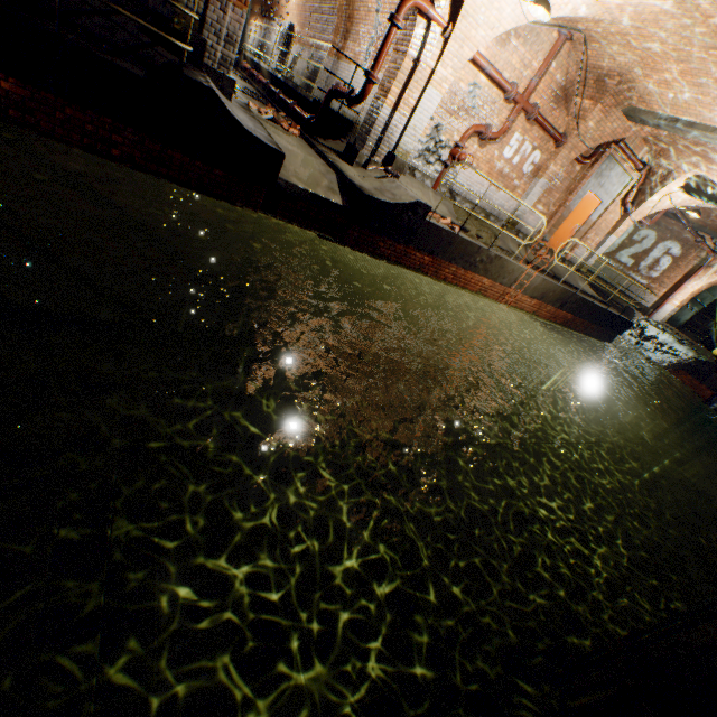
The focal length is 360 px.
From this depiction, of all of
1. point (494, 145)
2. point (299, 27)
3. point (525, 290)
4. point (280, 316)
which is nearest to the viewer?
point (280, 316)

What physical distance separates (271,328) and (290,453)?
3036 mm

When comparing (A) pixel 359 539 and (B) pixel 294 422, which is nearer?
(A) pixel 359 539

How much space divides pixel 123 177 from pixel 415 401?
8955mm

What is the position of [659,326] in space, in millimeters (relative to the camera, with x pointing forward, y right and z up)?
(20438, 17148, 1820)

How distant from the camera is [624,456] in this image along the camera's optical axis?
17.3 metres

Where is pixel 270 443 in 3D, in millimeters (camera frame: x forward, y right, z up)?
(7730, -1896, -1824)

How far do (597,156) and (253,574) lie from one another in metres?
14.8

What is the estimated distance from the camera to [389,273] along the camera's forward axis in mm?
8773

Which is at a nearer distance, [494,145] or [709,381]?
[494,145]

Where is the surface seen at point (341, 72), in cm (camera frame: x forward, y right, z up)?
(1194, -58, 953)

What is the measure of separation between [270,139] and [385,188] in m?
2.70

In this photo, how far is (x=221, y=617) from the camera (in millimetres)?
5250

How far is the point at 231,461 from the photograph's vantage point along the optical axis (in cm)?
707

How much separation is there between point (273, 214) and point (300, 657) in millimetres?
7492

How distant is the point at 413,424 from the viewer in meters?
10.8

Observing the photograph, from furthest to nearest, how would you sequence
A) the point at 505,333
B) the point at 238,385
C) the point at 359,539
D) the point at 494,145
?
the point at 505,333 → the point at 494,145 → the point at 238,385 → the point at 359,539

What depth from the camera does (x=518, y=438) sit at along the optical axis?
13.4 metres

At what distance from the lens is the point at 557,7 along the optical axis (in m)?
7.11

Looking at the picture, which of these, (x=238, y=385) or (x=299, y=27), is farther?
(x=299, y=27)

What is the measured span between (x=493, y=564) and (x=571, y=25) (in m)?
12.6

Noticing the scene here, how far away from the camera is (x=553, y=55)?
8.72m

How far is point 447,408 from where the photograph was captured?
1203 cm
